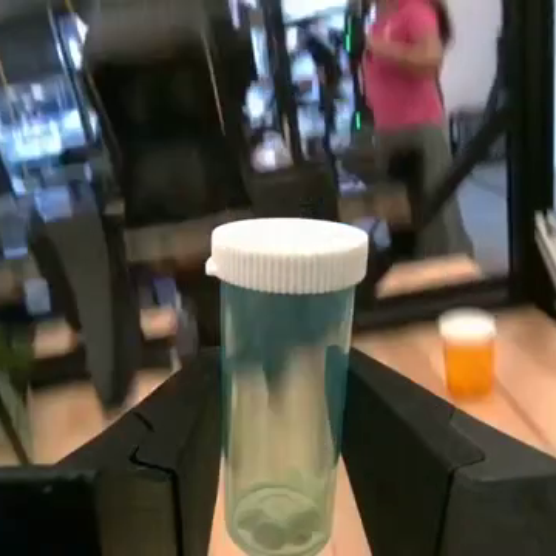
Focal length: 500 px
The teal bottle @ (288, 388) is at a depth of 8 centimetres.
